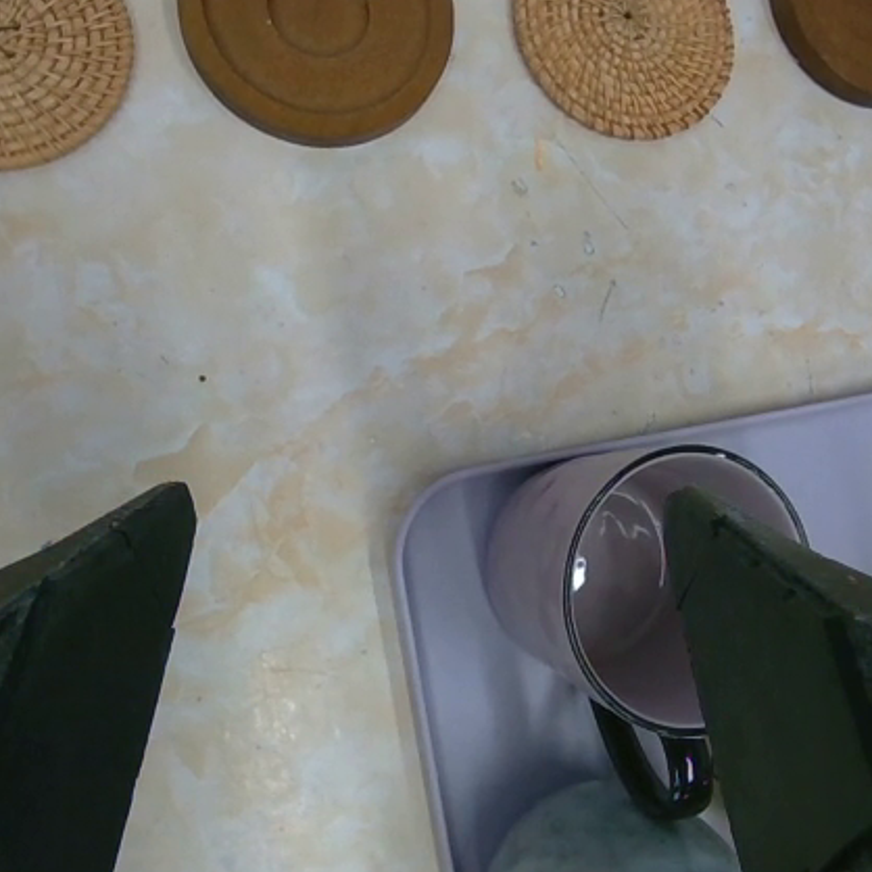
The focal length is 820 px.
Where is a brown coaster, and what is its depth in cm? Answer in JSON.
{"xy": [313, 5], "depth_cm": 32.2}
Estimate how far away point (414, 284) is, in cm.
32.9
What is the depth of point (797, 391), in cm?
37.0
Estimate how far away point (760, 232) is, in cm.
37.2
